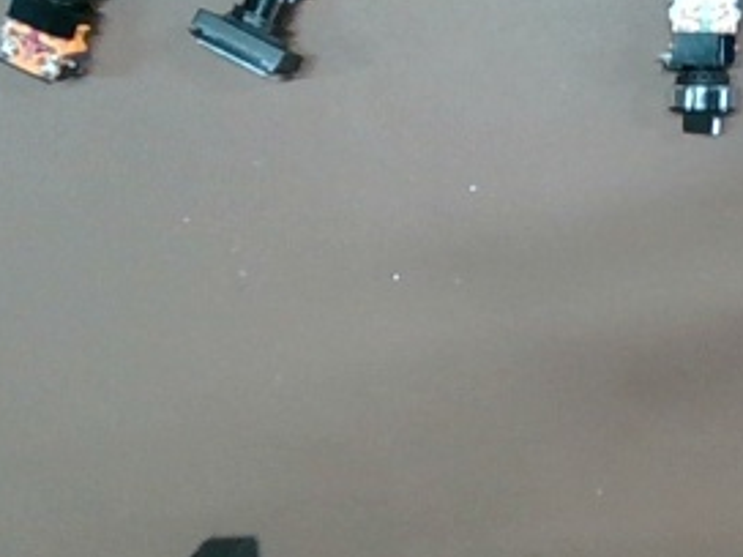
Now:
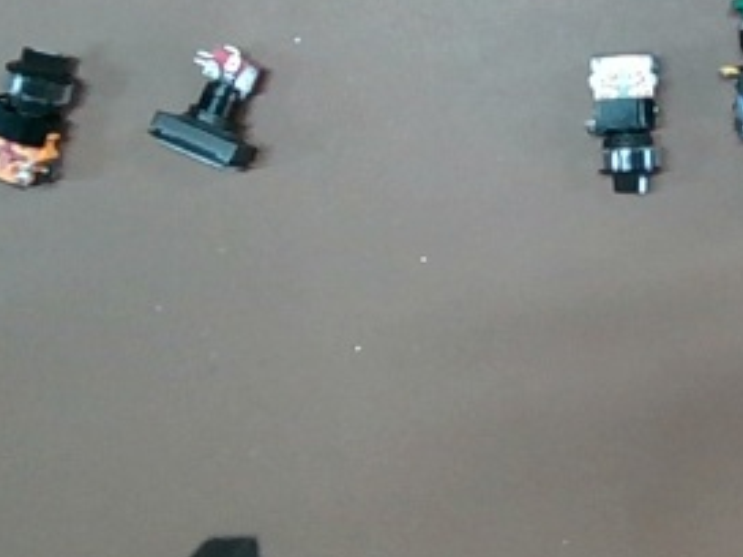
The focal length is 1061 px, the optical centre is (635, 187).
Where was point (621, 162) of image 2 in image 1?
[695, 100]
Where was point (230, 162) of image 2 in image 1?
[275, 70]
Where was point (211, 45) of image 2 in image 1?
out of view
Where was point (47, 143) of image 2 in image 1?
[77, 35]
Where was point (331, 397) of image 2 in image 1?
[365, 325]
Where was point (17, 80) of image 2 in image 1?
out of view
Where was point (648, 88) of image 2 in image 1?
[731, 24]
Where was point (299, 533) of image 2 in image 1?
[321, 464]
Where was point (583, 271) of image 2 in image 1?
[641, 212]
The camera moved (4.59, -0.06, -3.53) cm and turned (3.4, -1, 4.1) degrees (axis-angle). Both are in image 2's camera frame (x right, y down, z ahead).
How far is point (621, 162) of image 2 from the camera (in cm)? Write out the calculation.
In image 1: (695, 100)
Lens distortion: small
Without the rotation = (695, 100) rotated by (-3.4, 1, -4.1) degrees = (709, 158)
Shift in x = 709 - 621 = 88 px
Pixels from centre = 709 - 635 = 74 px
Depth = (focal length * move right - pixels from centre * move ahead) / shift = (1061 * 4.59 - 74 * (-3.53)) / 88 = (4869.99 - (-261.22)) / 88 = 5131.21 / 88 = 58.3 cm
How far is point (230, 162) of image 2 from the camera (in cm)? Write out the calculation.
In image 1: (275, 70)
Lens distortion: small
Without the rotation = (275, 70) rotated by (-3.4, 1, -4.1) degrees = (292, 159)
Shift in x = 292 - 230 = 62 px
Pixels from centre = 292 - 635 = -343 px
Depth = (focal length * move right - pixels from centre * move ahead) / shift = (1061 * 4.59 - (-343) * (-3.53)) / 62 = (4869.99 - 1210.79) / 62 = 3659.2 / 62 = 59.0 cm
